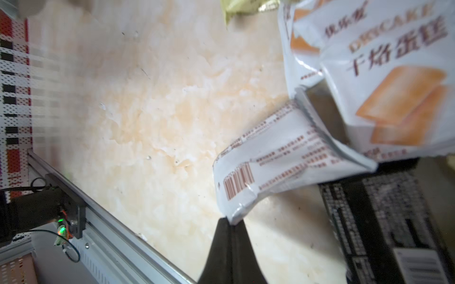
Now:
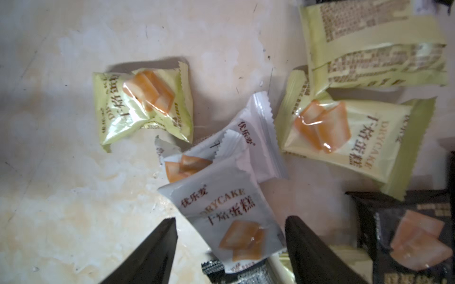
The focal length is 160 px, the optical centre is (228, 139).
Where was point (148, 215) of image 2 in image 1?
[248, 111]
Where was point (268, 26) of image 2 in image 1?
out of view
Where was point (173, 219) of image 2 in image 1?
moved
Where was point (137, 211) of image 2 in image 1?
[237, 107]
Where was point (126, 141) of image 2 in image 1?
[236, 33]
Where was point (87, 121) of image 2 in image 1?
[203, 21]
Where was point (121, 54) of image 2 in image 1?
out of view
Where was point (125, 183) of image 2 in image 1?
[229, 78]
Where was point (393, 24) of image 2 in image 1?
out of view
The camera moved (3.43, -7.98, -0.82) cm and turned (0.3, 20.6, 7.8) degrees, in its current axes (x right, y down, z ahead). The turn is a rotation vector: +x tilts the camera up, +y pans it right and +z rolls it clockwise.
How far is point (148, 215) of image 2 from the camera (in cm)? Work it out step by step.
In image 1: (248, 111)
Lens distortion: small, but non-square pixels can throw off triangulation
Depth: about 13.5 cm
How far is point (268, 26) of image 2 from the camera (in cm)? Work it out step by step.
In image 1: out of view, so can't triangulate
Depth: about 11.1 cm
